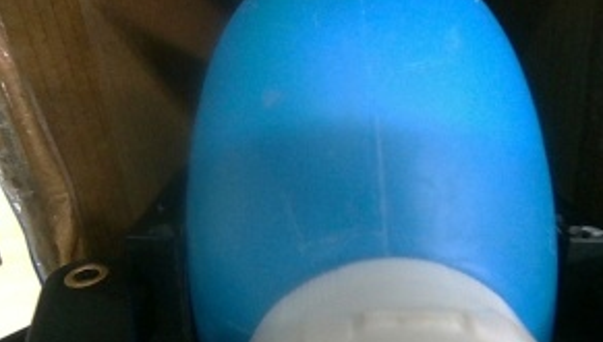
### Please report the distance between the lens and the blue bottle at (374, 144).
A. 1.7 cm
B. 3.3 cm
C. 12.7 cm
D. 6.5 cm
D

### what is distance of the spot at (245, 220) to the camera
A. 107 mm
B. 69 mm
B

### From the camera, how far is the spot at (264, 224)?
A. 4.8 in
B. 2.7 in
B

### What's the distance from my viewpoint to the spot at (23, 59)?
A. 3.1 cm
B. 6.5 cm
B

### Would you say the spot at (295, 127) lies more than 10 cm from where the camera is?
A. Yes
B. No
B

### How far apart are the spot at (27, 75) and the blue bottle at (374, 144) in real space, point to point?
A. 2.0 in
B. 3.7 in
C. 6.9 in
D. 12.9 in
A

